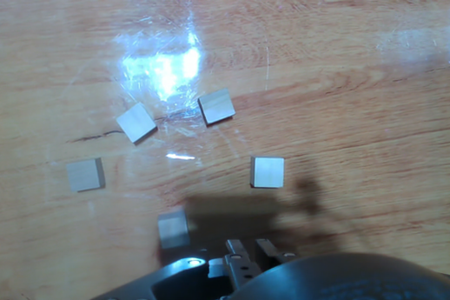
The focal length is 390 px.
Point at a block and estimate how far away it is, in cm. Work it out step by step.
Location: (135, 122)
Edge pixels: (127, 110), (145, 135)
Apparent span = √((145 - 127)² + (135 - 110)²) = 31 px
Physical span ≈ 3.0 cm
Distance = focal length × physical span / apparent span = 390 × 3.0 / 31 = 37.7 cm
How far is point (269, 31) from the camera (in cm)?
41.6
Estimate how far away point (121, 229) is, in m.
0.432
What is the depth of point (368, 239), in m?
0.439
